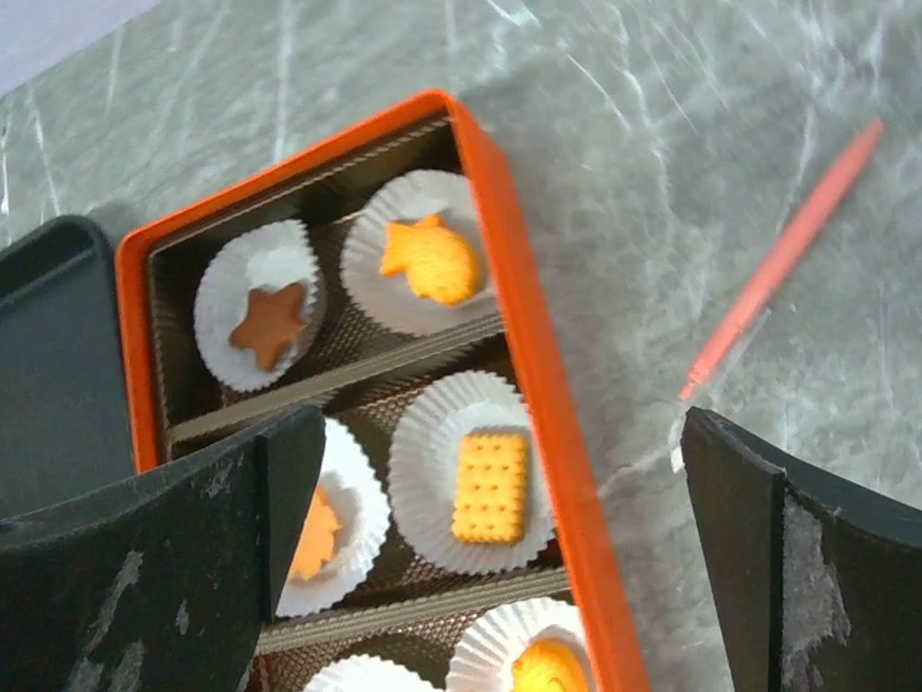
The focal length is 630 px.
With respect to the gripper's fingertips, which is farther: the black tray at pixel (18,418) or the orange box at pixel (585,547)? black tray
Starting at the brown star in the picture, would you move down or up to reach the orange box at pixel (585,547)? down
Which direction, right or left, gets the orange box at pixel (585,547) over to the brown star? left
